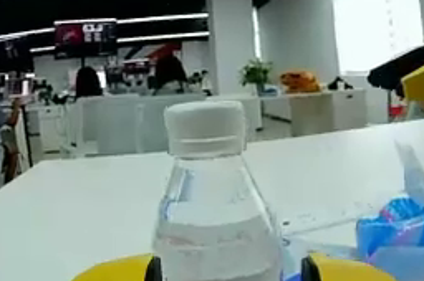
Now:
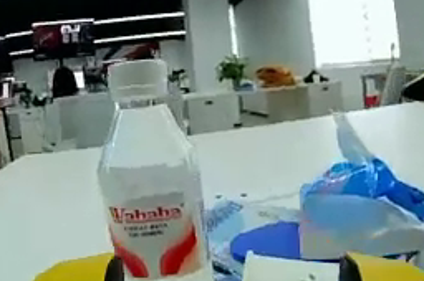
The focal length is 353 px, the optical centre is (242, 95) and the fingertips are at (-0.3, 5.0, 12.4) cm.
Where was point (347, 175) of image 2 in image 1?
[420, 221]
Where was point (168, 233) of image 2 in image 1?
out of view
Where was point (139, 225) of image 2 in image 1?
out of view
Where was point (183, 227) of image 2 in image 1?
out of view
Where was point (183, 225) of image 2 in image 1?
out of view
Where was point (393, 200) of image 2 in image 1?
out of view
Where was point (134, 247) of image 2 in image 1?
out of view
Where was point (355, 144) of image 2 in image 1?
[422, 182]
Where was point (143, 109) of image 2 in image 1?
[210, 163]
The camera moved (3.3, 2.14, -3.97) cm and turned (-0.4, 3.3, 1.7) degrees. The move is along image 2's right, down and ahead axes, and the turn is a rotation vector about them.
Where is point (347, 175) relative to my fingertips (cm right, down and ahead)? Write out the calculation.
In image 1: (420, 221)
Lens distortion: too large to triangulate
Estimated depth ~ 25.4 cm
Right of the camera ~ 7.9 cm
Down from the camera ~ 6.1 cm
Offset = (right, down, depth) - fingertips = (7.9, 6.1, 25.4) - (-0.3, 5.0, 12.4) = (8.2, 1.1, 13.0) cm
Would closing now pinch that exact spot? no
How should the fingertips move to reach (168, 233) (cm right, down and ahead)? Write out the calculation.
In image 1: out of view, so can't triangulate
Estimated depth ~ 16.3 cm
Right of the camera ~ -3.7 cm
Down from the camera ~ 6.9 cm
Offset = (right, down, depth) - fingertips = (-3.7, 6.9, 16.3) - (-0.3, 5.0, 12.4) = (-3.4, 1.9, 3.9) cm
Would closing now pinch that exact spot? no
